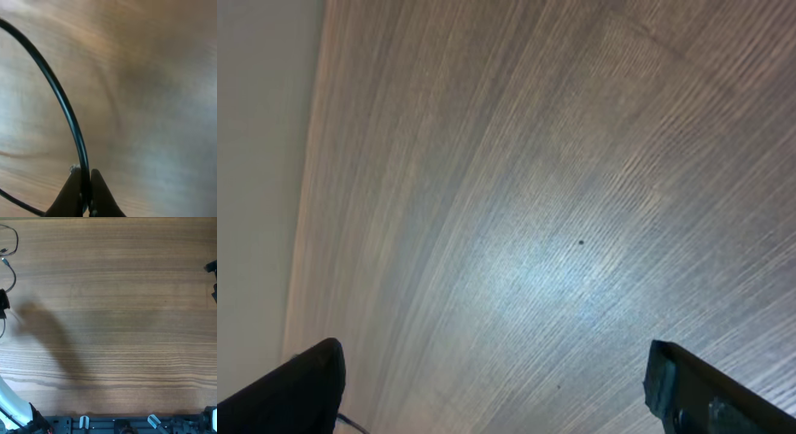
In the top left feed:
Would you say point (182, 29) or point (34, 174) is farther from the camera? point (34, 174)
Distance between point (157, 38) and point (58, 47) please 64 mm
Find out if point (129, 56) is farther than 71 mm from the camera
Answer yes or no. yes
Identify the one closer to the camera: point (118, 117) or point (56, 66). point (56, 66)
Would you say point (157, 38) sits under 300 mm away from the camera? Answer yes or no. yes
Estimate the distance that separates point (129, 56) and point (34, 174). 130 mm
